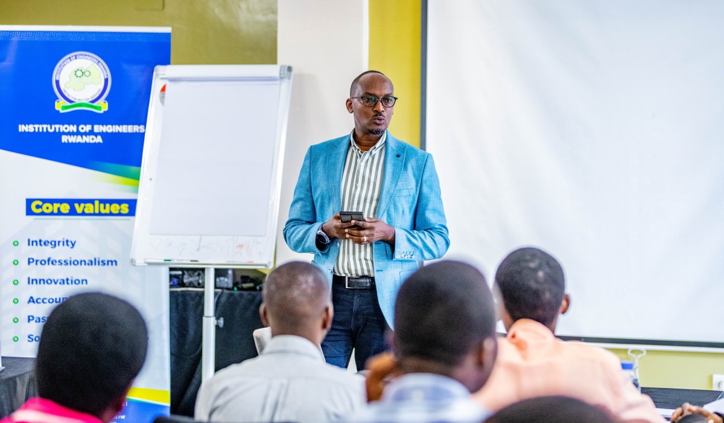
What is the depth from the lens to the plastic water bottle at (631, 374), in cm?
689.4
